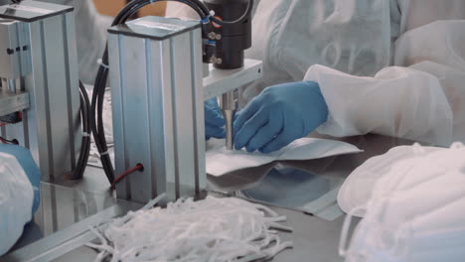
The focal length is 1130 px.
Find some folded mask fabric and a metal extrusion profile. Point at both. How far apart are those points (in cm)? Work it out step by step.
Folded mask fabric: at (289, 152), depth ≈ 179.7 cm
Metal extrusion profile: at (158, 106), depth ≈ 153.1 cm
Difference across the image ≈ 20.3 cm
Depth difference = 179.7 − 153.1 = 26.6 cm
Straight-line distance = √(difference across the image² + depth difference²) = √(20.3² + 26.6²) = 33.5 cm
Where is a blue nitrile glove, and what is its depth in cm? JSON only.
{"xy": [280, 116], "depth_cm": 185.9}
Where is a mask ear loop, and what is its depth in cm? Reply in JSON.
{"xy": [346, 231], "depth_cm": 127.2}
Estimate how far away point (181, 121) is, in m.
1.557
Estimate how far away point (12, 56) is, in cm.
158.9
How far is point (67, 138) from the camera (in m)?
1.673
